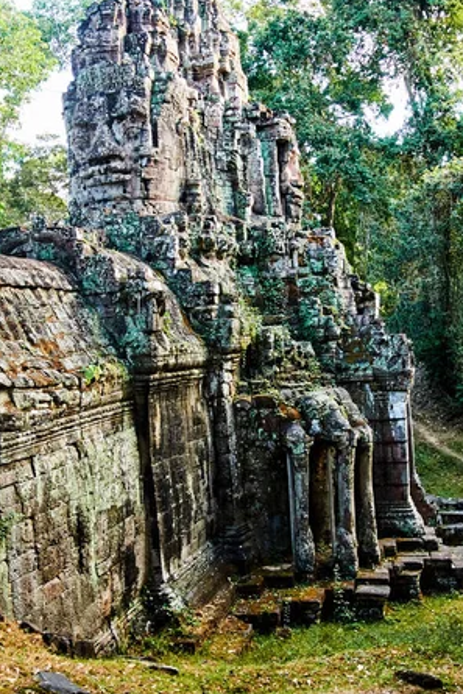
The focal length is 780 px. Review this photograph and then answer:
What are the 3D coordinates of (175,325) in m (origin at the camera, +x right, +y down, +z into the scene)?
(-0.76, -0.30, 10.55)

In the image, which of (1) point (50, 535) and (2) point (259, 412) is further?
(2) point (259, 412)

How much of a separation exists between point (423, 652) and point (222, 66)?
13.8 meters

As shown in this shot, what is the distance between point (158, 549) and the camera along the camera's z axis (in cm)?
911

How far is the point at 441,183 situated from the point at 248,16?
48.6 feet

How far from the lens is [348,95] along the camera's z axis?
29.5 metres

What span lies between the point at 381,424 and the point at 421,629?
439 centimetres

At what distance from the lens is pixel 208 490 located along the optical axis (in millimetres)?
11248

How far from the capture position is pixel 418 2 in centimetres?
2902

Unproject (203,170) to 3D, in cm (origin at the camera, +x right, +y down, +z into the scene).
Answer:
(-54, -340, 1487)

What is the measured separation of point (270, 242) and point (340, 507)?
533cm

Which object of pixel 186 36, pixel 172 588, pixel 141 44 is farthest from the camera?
pixel 186 36

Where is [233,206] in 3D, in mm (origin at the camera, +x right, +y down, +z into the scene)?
(32, -2913, 16011)

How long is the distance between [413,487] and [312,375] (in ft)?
9.77

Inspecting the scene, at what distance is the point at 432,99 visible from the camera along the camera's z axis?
2824 cm

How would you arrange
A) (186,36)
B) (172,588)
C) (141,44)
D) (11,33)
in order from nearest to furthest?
(172,588) → (141,44) → (186,36) → (11,33)

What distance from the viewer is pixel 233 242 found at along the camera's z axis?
13715 millimetres

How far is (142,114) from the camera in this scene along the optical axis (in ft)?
44.2

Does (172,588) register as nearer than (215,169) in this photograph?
Yes

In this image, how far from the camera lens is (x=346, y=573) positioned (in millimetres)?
11045

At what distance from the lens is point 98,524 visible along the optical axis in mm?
7809

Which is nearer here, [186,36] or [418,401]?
[186,36]

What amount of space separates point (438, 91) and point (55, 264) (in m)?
22.8
